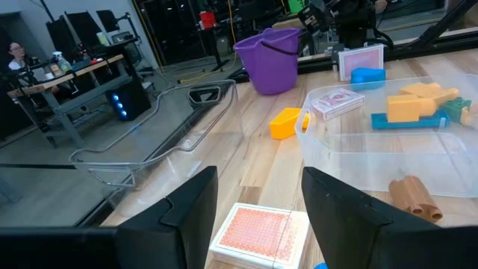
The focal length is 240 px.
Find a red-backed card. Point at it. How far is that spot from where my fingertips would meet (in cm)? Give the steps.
Where the fingertips would meet: pixel (262, 179), depth ≈ 11.0 cm
Red-backed card: pixel (257, 233), depth ≈ 25.2 cm
Ahead = object depth - fingertip depth = 25.2 - 11.0 = 14.2 cm
Right of the fingertips ≈ 0.7 cm
Down from the fingertips ≈ 8.2 cm
Straight-line distance = sqrt(ahead^2 + right^2 + down^2) = sqrt(14.2^2 + 0.7^2 + 8.2^2) = 16.4 cm
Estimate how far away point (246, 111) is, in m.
0.580
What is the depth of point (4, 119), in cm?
366.3
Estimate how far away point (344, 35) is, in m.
0.595
